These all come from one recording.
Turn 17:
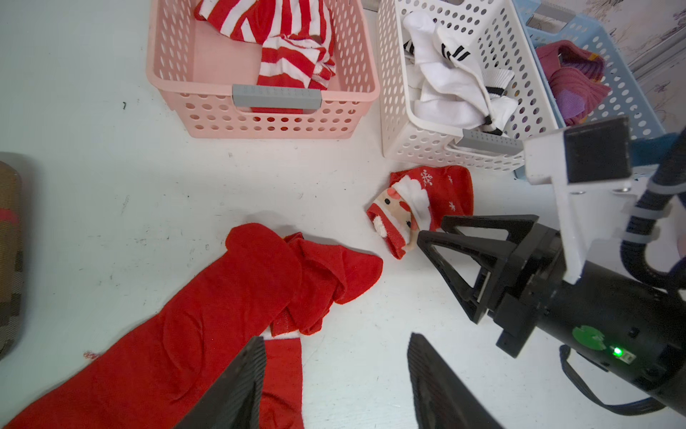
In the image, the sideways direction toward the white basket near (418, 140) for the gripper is right.
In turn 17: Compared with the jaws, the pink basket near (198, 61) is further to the left in the image.
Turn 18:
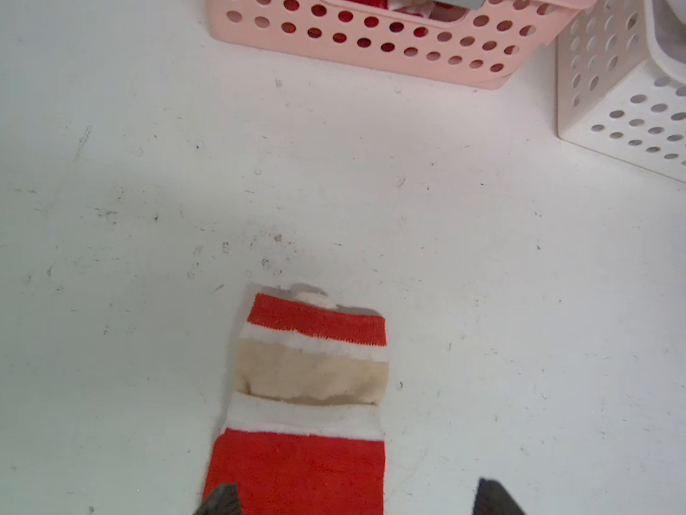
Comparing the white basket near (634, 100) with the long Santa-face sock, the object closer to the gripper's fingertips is the long Santa-face sock.
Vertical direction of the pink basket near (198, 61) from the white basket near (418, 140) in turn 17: up
